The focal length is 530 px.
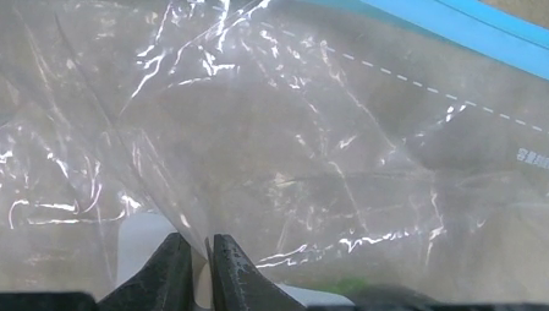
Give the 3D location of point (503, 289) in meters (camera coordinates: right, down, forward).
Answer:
(0.087, 0.051, 0.221)

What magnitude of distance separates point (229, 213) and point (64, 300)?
0.162 m

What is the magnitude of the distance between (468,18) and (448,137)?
0.065m

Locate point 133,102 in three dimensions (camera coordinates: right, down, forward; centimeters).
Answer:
(-5.1, -1.9, 18.8)

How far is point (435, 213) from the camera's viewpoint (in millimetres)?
214

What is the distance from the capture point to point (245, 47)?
0.635 feet

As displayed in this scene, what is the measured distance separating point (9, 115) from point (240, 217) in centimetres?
9.4

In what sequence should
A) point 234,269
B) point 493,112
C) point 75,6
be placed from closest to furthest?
point 234,269
point 75,6
point 493,112

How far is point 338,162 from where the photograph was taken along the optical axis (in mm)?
208

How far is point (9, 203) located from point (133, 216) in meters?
0.049

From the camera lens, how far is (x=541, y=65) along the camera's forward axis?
16.2cm

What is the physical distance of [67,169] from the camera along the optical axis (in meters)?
0.188

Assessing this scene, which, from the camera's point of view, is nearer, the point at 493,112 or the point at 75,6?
the point at 75,6

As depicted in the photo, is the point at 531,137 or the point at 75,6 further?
the point at 531,137

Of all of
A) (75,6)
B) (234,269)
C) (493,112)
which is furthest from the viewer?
(493,112)

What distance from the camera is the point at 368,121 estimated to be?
0.683 ft

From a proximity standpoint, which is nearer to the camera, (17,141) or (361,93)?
(17,141)

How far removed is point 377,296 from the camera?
0.209 meters

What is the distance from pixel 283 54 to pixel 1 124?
0.353 ft

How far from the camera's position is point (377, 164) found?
0.690ft

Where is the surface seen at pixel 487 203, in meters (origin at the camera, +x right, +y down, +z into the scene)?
(0.081, 0.018, 0.217)

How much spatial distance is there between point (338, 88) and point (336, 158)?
0.027 meters

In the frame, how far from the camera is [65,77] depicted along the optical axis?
18.3 cm
